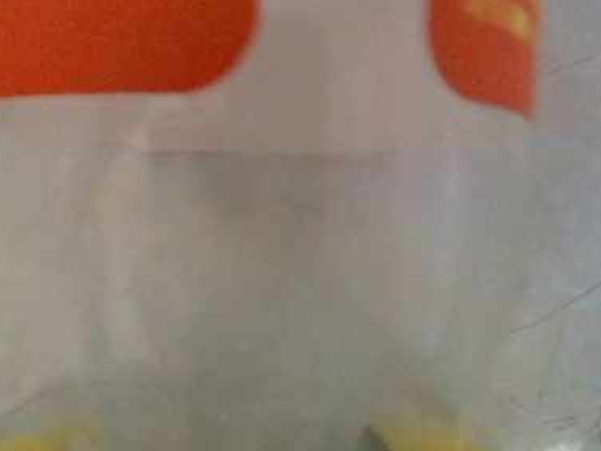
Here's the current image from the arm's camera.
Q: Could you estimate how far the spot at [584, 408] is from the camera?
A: Maybe 96 mm.
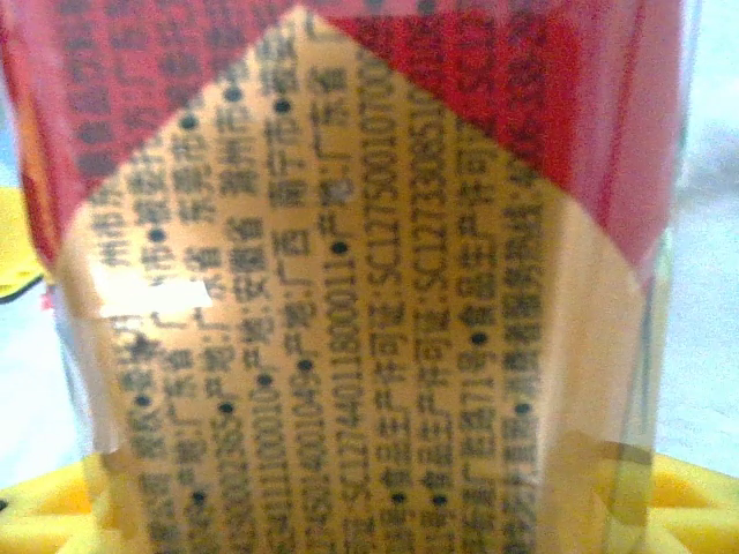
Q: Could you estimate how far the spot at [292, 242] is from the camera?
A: Maybe 47 mm.
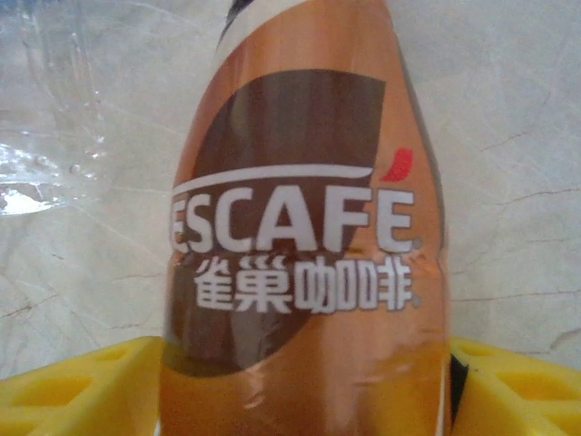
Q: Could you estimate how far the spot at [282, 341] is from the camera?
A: Maybe 60 mm.
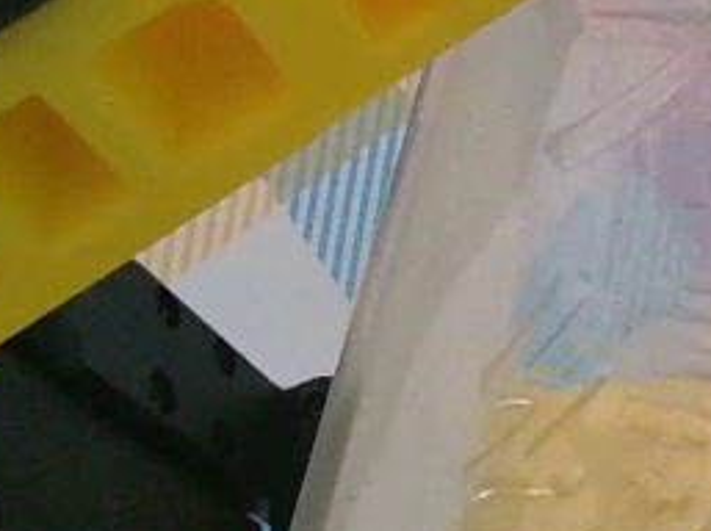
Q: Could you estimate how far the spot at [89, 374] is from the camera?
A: Maybe 144 mm.
